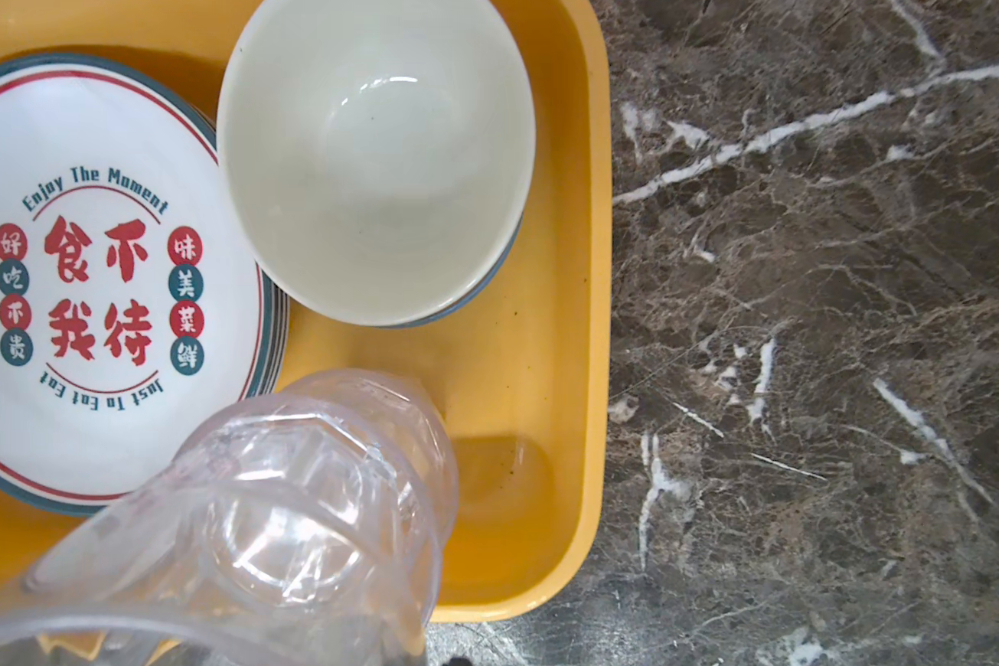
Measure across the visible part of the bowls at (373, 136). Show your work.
True size ≈ 11.4 cm
Endpoints: (217, 136), (536, 136)
Size in the image = 536 - 217 = 319 px
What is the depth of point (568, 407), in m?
0.23
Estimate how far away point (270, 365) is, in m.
0.24
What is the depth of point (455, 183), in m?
0.21
